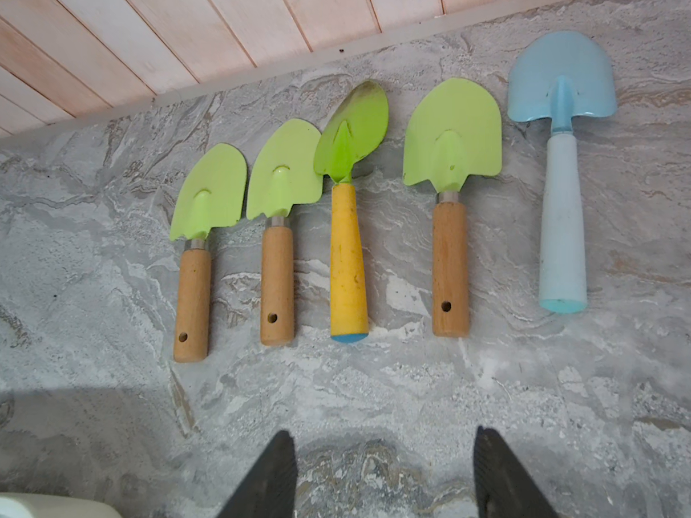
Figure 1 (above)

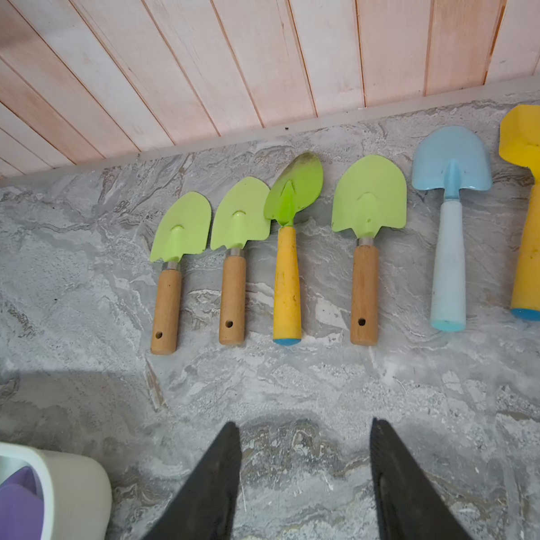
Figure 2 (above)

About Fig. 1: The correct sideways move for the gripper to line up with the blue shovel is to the right.
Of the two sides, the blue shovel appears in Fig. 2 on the right.
